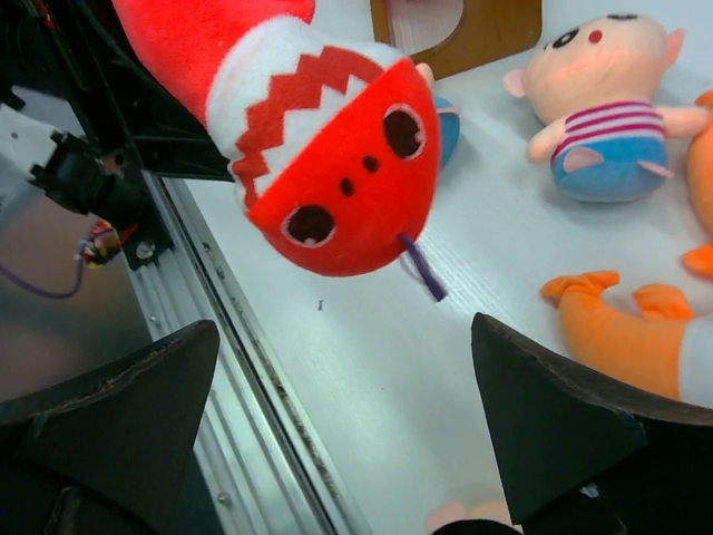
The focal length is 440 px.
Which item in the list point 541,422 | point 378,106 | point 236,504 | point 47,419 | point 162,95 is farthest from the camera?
point 236,504

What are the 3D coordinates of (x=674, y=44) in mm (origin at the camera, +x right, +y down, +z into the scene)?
(260, -187, 359)

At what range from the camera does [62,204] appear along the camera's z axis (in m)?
0.541

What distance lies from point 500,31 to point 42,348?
2.351ft

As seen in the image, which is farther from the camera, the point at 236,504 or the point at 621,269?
the point at 236,504

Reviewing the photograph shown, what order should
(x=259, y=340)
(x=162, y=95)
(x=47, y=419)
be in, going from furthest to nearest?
(x=259, y=340) > (x=162, y=95) > (x=47, y=419)

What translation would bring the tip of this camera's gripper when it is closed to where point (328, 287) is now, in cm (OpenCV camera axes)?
(-2.9, -0.2, 33.6)

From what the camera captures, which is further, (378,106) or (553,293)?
(553,293)

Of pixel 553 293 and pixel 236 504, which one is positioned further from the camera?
pixel 236 504

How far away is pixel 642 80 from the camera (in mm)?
359

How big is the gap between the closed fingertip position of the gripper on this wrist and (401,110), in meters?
0.097

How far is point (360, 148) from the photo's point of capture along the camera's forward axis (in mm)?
176

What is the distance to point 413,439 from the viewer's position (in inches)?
15.56

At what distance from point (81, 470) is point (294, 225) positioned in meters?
0.121

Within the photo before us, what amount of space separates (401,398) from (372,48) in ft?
1.022

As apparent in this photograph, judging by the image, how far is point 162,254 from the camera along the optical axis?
1.951 ft

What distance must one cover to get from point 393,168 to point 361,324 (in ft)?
0.940

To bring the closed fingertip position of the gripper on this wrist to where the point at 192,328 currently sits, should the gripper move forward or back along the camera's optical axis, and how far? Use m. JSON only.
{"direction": "back", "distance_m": 0.018}

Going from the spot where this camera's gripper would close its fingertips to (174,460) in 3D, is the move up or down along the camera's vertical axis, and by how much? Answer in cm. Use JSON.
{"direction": "down", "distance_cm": 3.0}

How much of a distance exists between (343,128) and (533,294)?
11.61 inches

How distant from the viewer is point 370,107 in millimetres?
177

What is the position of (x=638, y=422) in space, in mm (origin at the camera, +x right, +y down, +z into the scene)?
(39, 21, 61)

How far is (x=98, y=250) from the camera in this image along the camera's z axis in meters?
0.638

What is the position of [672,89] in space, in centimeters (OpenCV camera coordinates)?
(30.6, -17.7, 42.5)

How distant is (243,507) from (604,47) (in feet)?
1.722

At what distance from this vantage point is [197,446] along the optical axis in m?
0.470

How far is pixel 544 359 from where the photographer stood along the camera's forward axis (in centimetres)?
10.1
